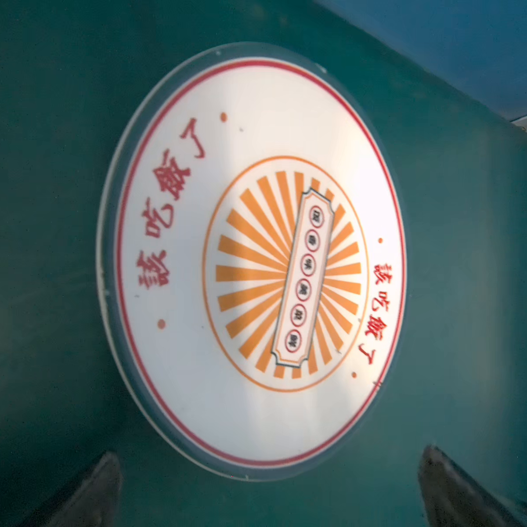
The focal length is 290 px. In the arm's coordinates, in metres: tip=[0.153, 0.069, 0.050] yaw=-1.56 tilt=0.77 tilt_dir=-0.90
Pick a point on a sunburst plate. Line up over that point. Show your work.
Sunburst plate: pixel (254, 255)
Spot straight below the gripper: (211, 420)
Gap right in the picture ≈ 0.024 m
Gap up in the picture ≈ 0.065 m
Picture right, in the arm's axes = (cos(yaw), sin(yaw)) = (cos(-1.56), sin(-1.56)) = (0.011, -1.000)
Picture up, in the arm's axes = (-sin(yaw), cos(yaw)) = (1.000, 0.011)
Move = gap right × picture right + gap up × picture up = 0.024 × (0.011, -1.000) + 0.065 × (1.000, 0.011) = (0.065, -0.023) m
Target = tip + move = (0.153, 0.069) + (0.065, -0.023) = (0.218, 0.046) m
Distance to move = √(0.065² + (-0.023)²) = 0.069 m
Lined up already (within 0.02 m)? 0.069 ≥ 0.02, so no
